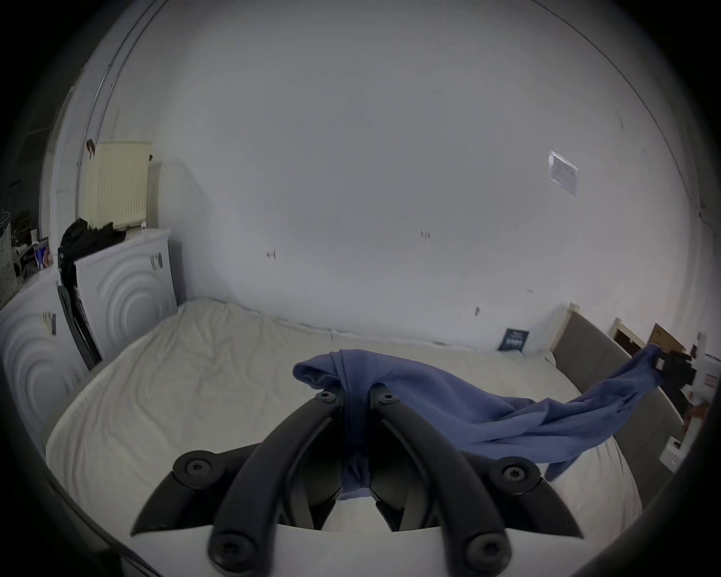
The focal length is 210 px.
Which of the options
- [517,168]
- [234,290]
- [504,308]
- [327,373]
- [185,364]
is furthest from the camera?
[234,290]

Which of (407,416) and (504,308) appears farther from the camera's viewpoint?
(504,308)

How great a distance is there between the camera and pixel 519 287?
2.824 feet

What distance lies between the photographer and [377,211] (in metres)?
0.812

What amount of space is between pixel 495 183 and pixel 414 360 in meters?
0.817

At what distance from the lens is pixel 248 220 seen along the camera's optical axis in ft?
2.845

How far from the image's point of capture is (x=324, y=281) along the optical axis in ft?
3.071

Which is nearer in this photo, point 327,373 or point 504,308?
point 327,373

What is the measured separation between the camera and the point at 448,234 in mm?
818

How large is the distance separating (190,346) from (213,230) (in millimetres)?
605

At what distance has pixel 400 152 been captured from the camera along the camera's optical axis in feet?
2.351

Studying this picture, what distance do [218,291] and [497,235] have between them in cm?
142.0

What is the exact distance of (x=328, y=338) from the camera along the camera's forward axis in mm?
864

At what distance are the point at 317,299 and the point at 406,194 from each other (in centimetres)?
59.7

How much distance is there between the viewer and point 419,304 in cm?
93.4

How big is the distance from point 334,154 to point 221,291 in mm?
899

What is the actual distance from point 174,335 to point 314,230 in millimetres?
725

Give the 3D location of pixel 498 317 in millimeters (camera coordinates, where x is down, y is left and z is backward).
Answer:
(140, -690, -924)

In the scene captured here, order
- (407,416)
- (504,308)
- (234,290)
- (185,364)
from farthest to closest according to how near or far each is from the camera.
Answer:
(234,290)
(504,308)
(185,364)
(407,416)

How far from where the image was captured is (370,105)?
2.126ft

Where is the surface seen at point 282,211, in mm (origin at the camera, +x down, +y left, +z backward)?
(-337, 336, -842)

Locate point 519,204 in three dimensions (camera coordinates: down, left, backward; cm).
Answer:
(-37.8, -70.3, -72.7)

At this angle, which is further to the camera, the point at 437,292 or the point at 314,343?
the point at 437,292
